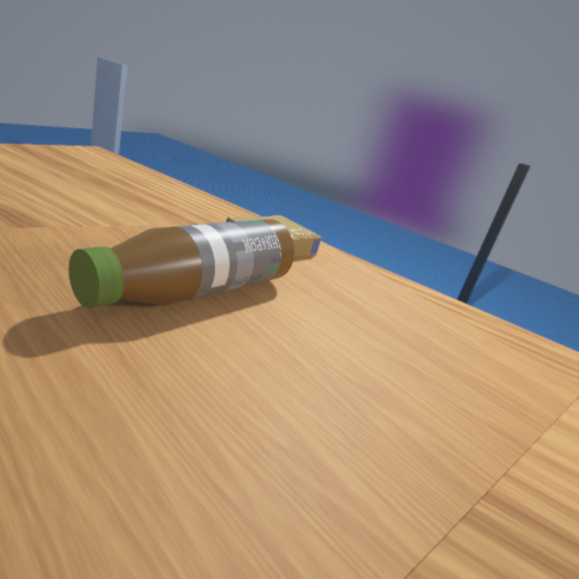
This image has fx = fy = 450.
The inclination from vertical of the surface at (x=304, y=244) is 1 degree.
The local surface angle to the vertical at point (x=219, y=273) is 5 degrees.
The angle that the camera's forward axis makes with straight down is 66 degrees.
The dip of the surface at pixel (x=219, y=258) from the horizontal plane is 62 degrees.
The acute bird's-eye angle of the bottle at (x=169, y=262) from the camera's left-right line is 50 degrees.
